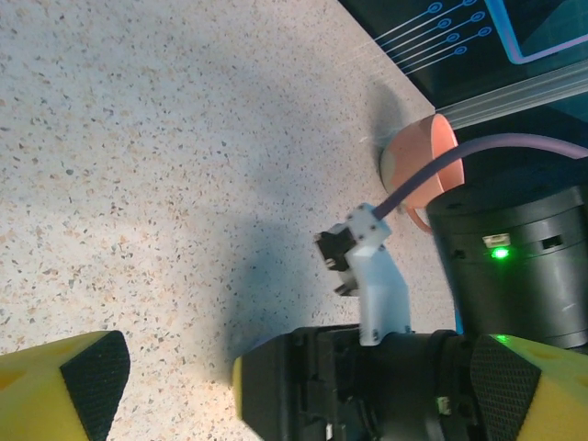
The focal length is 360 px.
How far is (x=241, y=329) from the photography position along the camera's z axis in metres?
0.26

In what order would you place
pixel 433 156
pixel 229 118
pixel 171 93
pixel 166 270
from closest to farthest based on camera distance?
pixel 166 270 < pixel 171 93 < pixel 229 118 < pixel 433 156

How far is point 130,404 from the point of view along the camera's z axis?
19.0cm

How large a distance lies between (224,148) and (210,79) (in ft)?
0.17

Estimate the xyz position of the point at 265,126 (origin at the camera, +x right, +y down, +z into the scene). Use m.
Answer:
(-0.025, -0.080, 0.307)

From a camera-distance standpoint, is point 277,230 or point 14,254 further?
point 277,230

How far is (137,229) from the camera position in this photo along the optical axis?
0.21 metres

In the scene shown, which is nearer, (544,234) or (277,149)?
(544,234)

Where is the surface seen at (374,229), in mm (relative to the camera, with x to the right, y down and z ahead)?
(44, 5, 196)

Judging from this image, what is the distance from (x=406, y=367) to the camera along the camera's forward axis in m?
0.17

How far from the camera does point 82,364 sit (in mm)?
78

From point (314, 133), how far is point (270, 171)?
0.09m

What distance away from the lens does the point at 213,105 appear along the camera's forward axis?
267 mm

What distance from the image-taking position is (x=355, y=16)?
1.595 feet

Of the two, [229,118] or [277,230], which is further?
[277,230]

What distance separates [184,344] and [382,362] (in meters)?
0.12

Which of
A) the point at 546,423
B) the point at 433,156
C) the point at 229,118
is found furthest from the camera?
the point at 433,156

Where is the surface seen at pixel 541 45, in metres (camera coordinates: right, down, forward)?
(0.381, -0.268, 0.544)

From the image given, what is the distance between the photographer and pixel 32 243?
168mm

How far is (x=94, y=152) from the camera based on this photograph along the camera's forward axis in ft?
0.64

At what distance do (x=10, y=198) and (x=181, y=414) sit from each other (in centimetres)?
14.9

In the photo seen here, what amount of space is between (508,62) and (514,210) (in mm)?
604

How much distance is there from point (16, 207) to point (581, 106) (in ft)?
2.53
